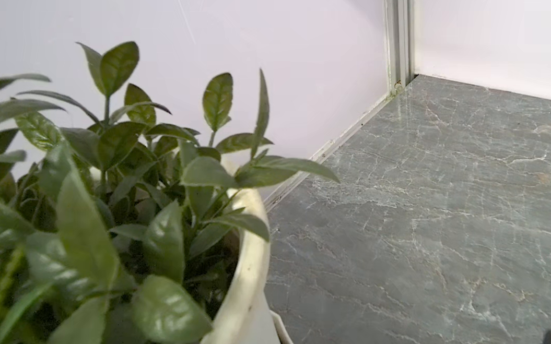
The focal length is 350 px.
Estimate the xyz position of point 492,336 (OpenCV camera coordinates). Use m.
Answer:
(0.146, 0.105, 0.217)

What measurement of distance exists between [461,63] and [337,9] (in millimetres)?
215

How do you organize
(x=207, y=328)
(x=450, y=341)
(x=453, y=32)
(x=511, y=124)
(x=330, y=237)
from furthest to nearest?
(x=453, y=32) → (x=511, y=124) → (x=330, y=237) → (x=450, y=341) → (x=207, y=328)

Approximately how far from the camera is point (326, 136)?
48.6 centimetres

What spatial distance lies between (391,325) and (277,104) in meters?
0.259

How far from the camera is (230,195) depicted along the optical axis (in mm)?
143

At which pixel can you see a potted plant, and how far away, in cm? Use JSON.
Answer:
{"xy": [18, 224], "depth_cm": 11.9}

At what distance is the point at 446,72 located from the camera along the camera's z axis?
1.684 ft

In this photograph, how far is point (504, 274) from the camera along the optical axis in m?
0.243

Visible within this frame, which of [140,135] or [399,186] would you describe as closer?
[140,135]

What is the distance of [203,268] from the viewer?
5.44 inches

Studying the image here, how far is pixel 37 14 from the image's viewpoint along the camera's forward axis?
26.6 cm

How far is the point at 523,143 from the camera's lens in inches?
13.45

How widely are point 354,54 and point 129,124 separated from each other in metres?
0.387

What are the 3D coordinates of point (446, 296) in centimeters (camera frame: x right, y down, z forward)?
(12.9, 8.8, 24.7)

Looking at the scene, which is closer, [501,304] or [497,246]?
[501,304]

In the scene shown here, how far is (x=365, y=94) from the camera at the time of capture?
521mm

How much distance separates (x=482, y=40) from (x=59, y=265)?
1.719 ft
